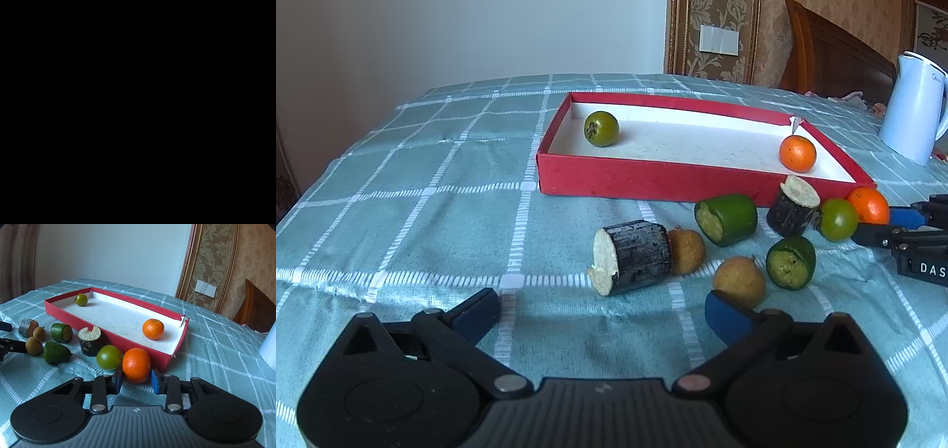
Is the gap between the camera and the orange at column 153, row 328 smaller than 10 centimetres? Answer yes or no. No.
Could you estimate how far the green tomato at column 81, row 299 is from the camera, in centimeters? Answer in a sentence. The image puts the green tomato at column 81, row 299 at a depth of 31.4 centimetres.
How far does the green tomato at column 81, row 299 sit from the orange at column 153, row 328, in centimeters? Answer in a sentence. The distance separating the orange at column 153, row 328 and the green tomato at column 81, row 299 is roughly 21.2 centimetres.
